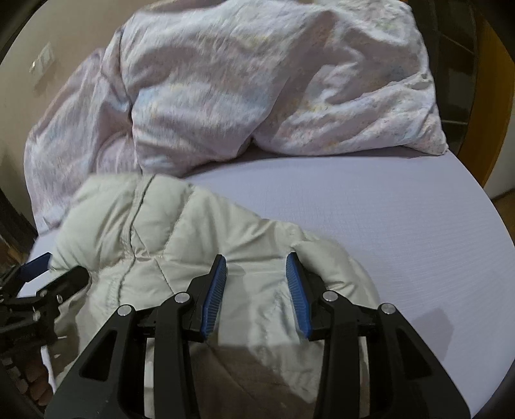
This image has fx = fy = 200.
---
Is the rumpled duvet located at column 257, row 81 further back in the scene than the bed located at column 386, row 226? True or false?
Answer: True.
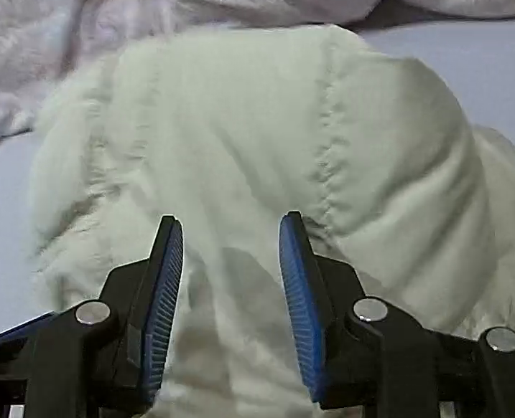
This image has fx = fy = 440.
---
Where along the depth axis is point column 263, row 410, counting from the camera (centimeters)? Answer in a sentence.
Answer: Seen from the camera, point column 263, row 410 lies at a depth of 16.3 cm.
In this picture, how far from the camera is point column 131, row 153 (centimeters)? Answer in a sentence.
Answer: The camera sees point column 131, row 153 at a depth of 20.9 cm.
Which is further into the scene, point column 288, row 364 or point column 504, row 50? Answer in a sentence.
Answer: In terms of distance to the camera, between point column 288, row 364 and point column 504, row 50 the larger belongs to point column 504, row 50.
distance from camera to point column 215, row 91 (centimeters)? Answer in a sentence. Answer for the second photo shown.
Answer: The z-distance from the camera to point column 215, row 91 is 18.4 cm.
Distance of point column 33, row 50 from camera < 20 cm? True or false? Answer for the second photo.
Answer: False.
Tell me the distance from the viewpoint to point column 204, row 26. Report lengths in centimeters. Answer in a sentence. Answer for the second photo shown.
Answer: From the lens, point column 204, row 26 is about 39.8 cm away.
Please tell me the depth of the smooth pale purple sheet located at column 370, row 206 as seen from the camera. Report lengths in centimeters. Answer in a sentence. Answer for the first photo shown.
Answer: Measured from the camera, the smooth pale purple sheet located at column 370, row 206 is 21.4 cm away.
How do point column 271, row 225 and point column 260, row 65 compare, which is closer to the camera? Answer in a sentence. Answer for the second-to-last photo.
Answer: The nearer to the camera, of point column 271, row 225 and point column 260, row 65, is point column 271, row 225.
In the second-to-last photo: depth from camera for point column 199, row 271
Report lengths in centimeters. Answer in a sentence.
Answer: Seen from the camera, point column 199, row 271 lies at a depth of 11.5 cm.
